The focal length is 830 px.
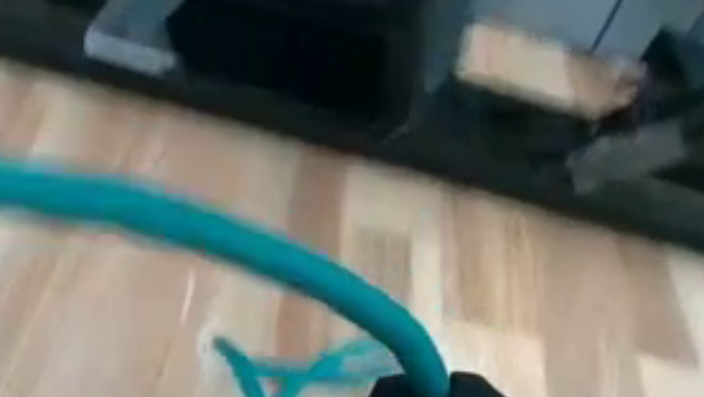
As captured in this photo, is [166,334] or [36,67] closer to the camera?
[166,334]

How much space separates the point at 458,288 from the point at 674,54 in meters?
0.25

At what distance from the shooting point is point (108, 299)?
0.940ft

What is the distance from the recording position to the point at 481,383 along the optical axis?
9.7cm

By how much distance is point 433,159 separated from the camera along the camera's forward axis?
1.270 feet

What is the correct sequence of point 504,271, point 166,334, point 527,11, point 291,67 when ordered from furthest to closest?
1. point 527,11
2. point 504,271
3. point 166,334
4. point 291,67

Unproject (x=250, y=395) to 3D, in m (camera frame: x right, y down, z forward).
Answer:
(-0.034, 0.067, 0.273)

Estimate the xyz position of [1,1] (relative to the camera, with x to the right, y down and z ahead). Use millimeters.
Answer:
(-160, -89, 380)

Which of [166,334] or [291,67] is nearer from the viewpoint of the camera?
[291,67]

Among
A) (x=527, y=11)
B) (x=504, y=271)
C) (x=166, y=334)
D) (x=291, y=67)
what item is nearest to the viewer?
(x=291, y=67)

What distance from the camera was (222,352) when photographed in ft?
0.93

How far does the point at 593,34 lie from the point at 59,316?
97.83 inches

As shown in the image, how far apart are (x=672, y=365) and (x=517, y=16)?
2254mm

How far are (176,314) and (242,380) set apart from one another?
0.117 ft

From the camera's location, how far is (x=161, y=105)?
1.236ft

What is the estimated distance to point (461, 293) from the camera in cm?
34.1

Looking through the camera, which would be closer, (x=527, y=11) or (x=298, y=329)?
(x=298, y=329)

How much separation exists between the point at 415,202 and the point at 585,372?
0.351 feet

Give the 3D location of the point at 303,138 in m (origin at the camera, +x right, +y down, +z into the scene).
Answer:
(-0.023, -0.027, 0.385)

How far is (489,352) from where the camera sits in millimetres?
321

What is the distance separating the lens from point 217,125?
0.38m

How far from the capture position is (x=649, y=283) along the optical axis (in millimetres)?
385

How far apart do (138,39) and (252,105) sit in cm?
5.7
